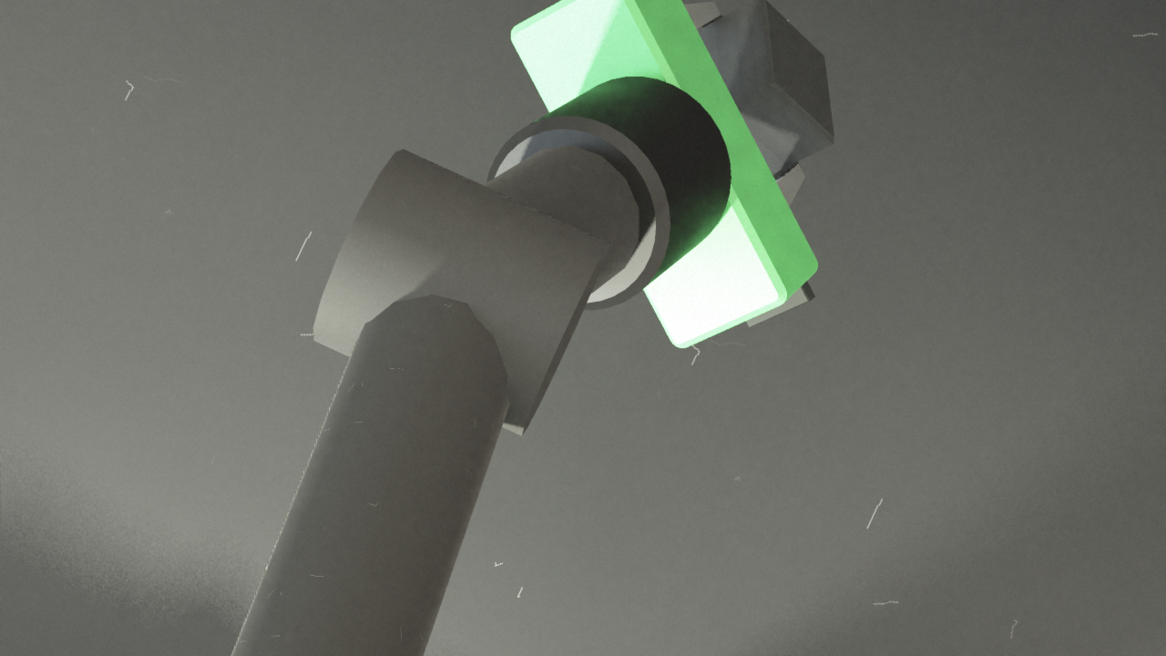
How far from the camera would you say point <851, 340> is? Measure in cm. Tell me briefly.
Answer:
Roughly 103.2cm.
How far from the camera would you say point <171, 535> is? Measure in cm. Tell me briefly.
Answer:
Roughly 102.6cm.
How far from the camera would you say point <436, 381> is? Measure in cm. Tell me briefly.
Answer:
Roughly 55.4cm.
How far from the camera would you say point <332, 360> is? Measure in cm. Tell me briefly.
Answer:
Roughly 103.2cm.
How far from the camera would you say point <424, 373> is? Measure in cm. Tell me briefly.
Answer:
Roughly 55.5cm.
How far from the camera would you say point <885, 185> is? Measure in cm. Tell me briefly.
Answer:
Roughly 103.7cm.
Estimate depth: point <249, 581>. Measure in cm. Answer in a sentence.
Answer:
I'd say 102.4cm.
